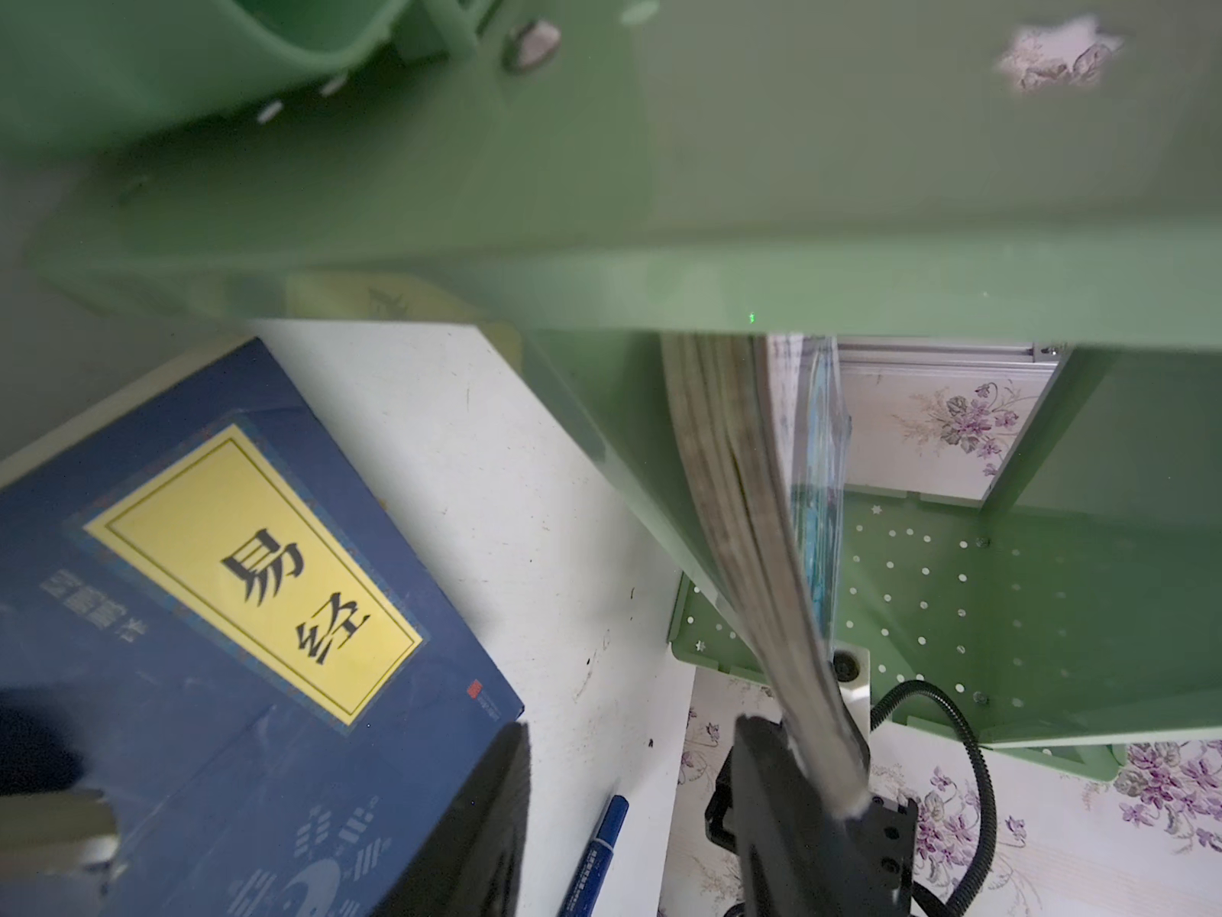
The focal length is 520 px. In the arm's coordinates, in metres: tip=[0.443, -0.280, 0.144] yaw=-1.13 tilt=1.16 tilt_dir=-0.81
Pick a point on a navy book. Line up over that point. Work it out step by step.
Navy book: pixel (217, 594)
Going straight down, the gripper lands at: (286, 632)
Offset right in the picture ~ -0.015 m
Offset up in the picture ~ 0.016 m
Picture right, in the arm's axes = (cos(yaw), sin(yaw)) = (cos(-1.13), sin(-1.13)) = (0.427, -0.904)
Picture up, in the arm's axes = (-sin(yaw), cos(yaw)) = (0.904, 0.427)
Move = offset right * picture right + offset up * picture up = -0.015 * (0.427, -0.904) + 0.016 * (0.904, 0.427) = (0.008, 0.020) m
Goal = tip + move = (0.443, -0.280) + (0.008, 0.020) = (0.451, -0.260) m
Length of the move = sqrt(0.008**2 + 0.020**2) = 0.022 m
Lined up before moving (within 0.02 m)? 0.022 >= 0.02, so no
